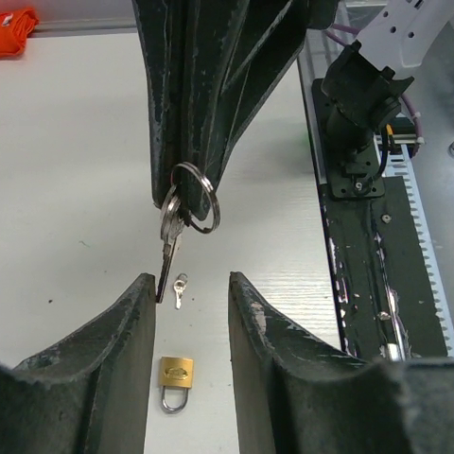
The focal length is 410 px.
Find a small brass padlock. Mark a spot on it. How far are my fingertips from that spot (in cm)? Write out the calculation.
Where the fingertips would meet: pixel (191, 279), depth ≈ 14.9 cm
Small brass padlock: pixel (174, 366), depth ≈ 45.9 cm
Forward = object depth - fingertip depth = 45.9 - 14.9 = 31.0 cm
Right of the fingertips ≈ -2.3 cm
Down from the fingertips ≈ 13.6 cm
Straight-line distance = √(forward² + right² + down²) = √(31.0² + (-2.3)² + 13.6²) = 33.9 cm
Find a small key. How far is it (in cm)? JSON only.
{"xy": [180, 283], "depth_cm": 50.4}
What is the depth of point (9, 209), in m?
0.55
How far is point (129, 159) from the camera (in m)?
0.58
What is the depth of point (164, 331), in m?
0.48
